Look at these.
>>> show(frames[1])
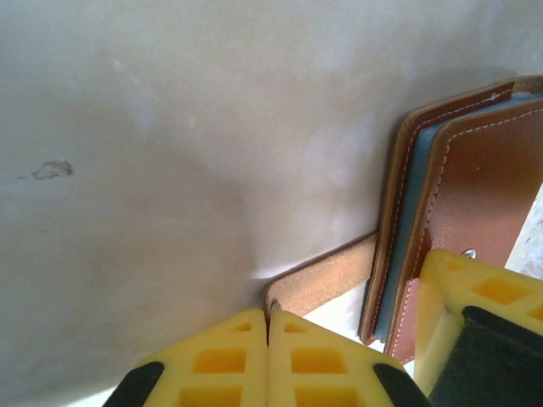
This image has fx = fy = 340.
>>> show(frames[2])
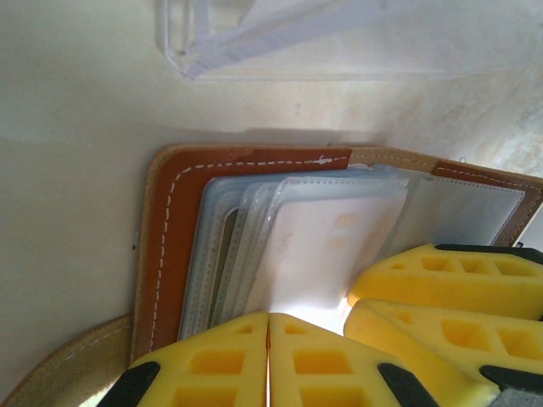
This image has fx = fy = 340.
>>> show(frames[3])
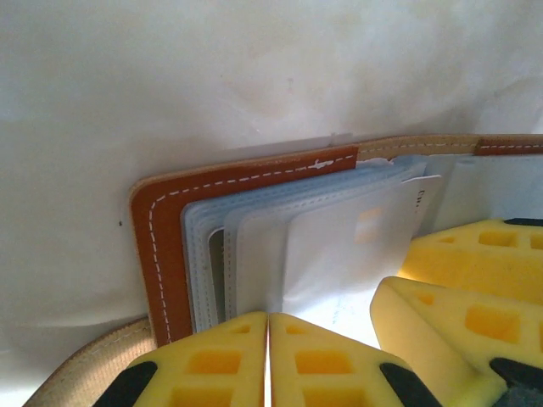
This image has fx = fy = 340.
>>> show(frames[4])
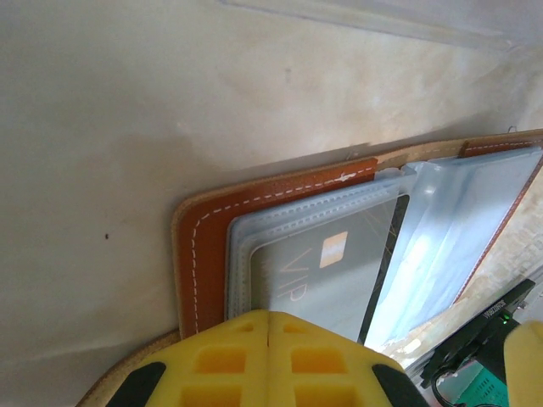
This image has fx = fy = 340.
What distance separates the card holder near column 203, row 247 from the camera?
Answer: Roughly 0.073 meters.
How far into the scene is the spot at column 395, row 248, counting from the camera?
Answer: Its depth is about 0.113 meters.
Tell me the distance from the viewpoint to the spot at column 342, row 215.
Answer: The depth is 0.087 meters.
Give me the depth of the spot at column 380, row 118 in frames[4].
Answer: Maybe 0.091 meters.
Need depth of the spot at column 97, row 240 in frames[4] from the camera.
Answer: The camera is 0.063 meters from the spot at column 97, row 240 in frames[4].
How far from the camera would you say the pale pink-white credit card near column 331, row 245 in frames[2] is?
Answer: The camera is 0.097 meters from the pale pink-white credit card near column 331, row 245 in frames[2].
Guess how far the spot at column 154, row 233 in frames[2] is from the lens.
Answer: Around 0.067 meters.
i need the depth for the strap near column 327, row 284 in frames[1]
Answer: The camera is 0.112 meters from the strap near column 327, row 284 in frames[1].
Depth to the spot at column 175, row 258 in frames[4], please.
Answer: Around 0.073 meters.
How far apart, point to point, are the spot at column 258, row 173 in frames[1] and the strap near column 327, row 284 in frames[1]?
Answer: roughly 0.053 meters
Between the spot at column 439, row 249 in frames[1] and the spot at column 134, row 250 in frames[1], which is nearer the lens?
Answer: The spot at column 134, row 250 in frames[1], by the look of it.
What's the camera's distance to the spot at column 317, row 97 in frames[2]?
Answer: Roughly 0.080 meters from the viewpoint.
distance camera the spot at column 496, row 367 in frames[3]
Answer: Roughly 0.062 meters.
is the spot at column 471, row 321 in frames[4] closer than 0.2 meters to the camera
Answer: No
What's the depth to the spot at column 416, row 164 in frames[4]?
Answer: Looks like 0.100 meters.
